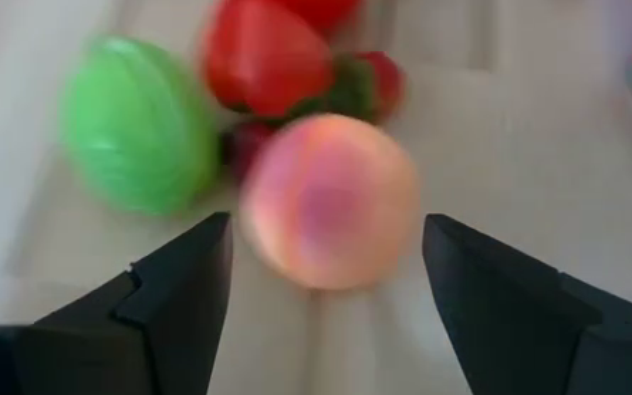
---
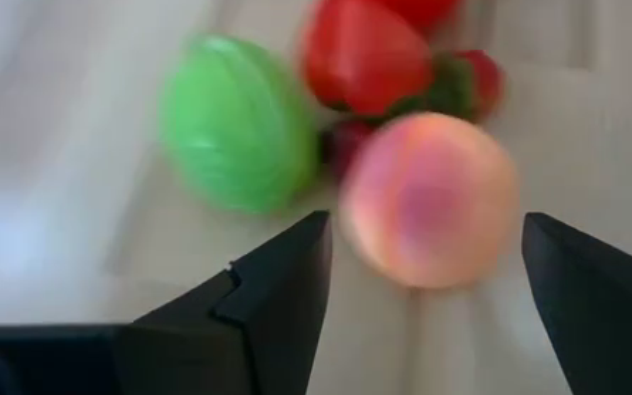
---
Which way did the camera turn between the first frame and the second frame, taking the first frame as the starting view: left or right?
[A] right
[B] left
B
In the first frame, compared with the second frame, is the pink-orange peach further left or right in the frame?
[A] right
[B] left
B
